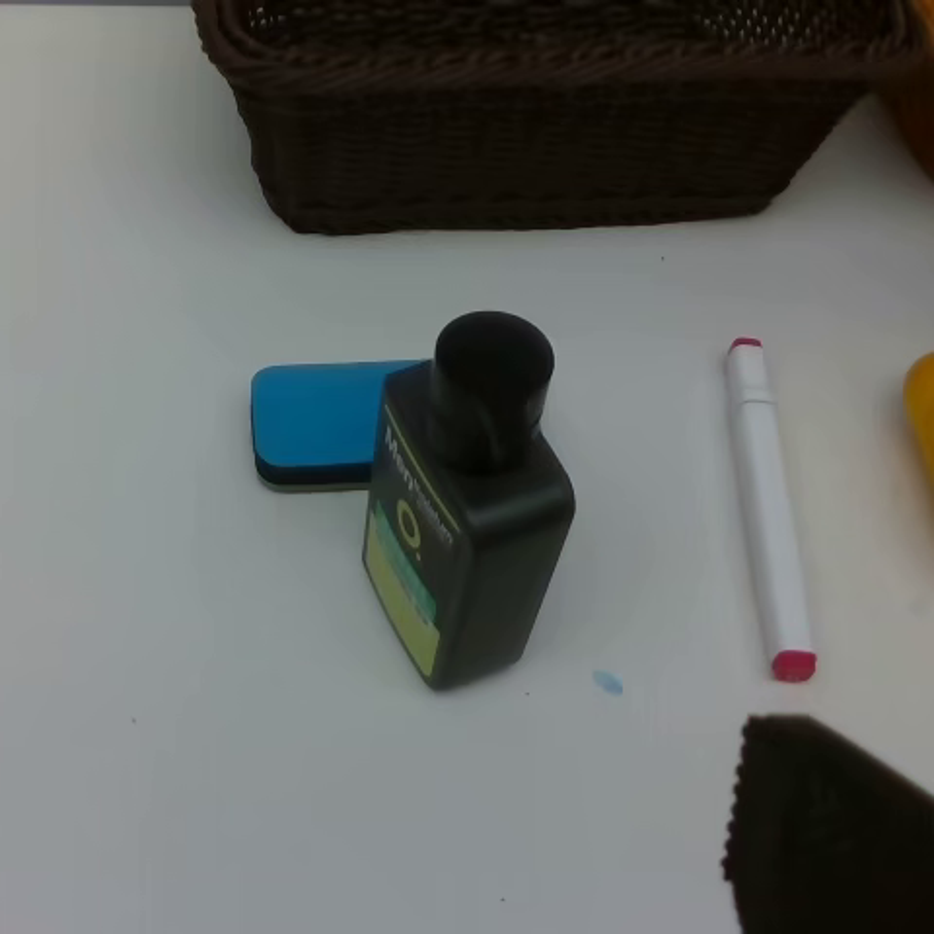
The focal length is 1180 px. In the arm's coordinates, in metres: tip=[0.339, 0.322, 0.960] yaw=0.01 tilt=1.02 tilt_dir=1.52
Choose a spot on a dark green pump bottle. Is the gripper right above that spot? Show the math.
Dark green pump bottle: at (473, 497)
Spot straight below the gripper: below the picture
Gap right in the picture ≈ 0.053 m
Gap up in the picture ≈ 0.133 m
Picture right, in the arm's axes = (cos(yaw), sin(yaw)) = (cos(0.01), sin(0.01)) = (1.000, 0.010)
Picture up, in the arm's axes = (-sin(yaw), cos(yaw)) = (-0.010, 1.000)
Move = gap right × picture right + gap up × picture up = 0.053 × (1.000, 0.010) + 0.133 × (-0.010, 1.000) = (0.052, 0.134) m
Goal = tip + move = (0.339, 0.322) + (0.052, 0.134) = (0.391, 0.456) m
Length of the move = √(0.052² + 0.134²) = 0.144 m
Lined up (within 0.02 m)? 0.144 ≥ 0.02, so no
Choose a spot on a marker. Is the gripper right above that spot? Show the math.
Marker: at (754, 423)
Spot straight below the gripper: below the picture
Gap right in the picture ≈ 0.189 m
Gap up in the picture ≈ 0.232 m
Picture right, in the arm's axes = (cos(yaw), sin(yaw)) = (cos(0.01), sin(0.01)) = (1.000, 0.010)
Picture up, in the arm's axes = (-sin(yaw), cos(yaw)) = (-0.010, 1.000)
Move = gap right × picture right + gap up × picture up = 0.189 × (1.000, 0.010) + 0.232 × (-0.010, 1.000) = (0.187, 0.234) m
Goal = tip + move = (0.339, 0.322) + (0.187, 0.234) = (0.526, 0.556) m
Length of the move = √(0.187² + 0.234²) = 0.300 m
Lined up (within 0.02 m)? 0.300 ≥ 0.02, so no
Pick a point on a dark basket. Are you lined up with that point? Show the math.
Dark basket: at (399, 115)
Spot straight below the gripper: below the picture
Gap right in the picture ≈ 0.046 m
Gap up in the picture ≈ 0.328 m
Picture right, in the arm's axes = (cos(yaw), sin(yaw)) = (cos(0.01), sin(0.01)) = (1.000, 0.010)
Picture up, in the arm's axes = (-sin(yaw), cos(yaw)) = (-0.010, 1.000)
Move = gap right × picture right + gap up × picture up = 0.046 × (1.000, 0.010) + 0.328 × (-0.010, 1.000) = (0.043, 0.328) m
Goal = tip + move = (0.339, 0.322) + (0.043, 0.328) = (0.382, 0.650) m
Length of the move = √(0.043² + 0.328²) = 0.331 m
Lined up (within 0.02 m)? 0.331 ≥ 0.02, so no
